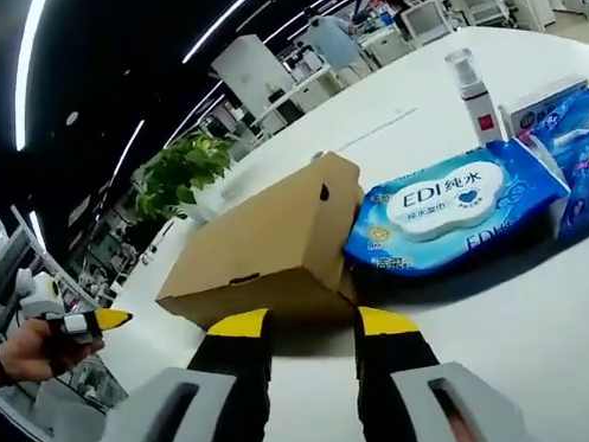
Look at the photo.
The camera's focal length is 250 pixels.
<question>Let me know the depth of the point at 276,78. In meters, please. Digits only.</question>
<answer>4.71</answer>
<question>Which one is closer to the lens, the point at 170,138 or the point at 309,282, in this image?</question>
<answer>point at 309,282</answer>
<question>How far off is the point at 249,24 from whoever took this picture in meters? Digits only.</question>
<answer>3.89</answer>
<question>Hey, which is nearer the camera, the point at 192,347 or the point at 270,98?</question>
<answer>point at 192,347</answer>
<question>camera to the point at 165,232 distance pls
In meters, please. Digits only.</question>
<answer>1.44</answer>
